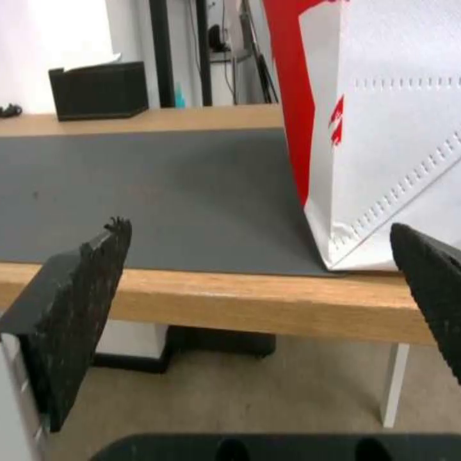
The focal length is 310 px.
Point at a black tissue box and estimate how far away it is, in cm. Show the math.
Location: (106, 90)
Edges: (54, 96), (146, 87)
Apparent size = √((146 - 54)² + (96 - 87)²) = 92 px
True size ≈ 22.5 cm
Depth = focal length · true size / apparent size = 310 · 22.5 / 92 = 75.8 cm
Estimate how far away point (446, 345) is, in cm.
9.6
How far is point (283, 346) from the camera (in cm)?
126.3
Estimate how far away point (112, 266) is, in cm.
11.1
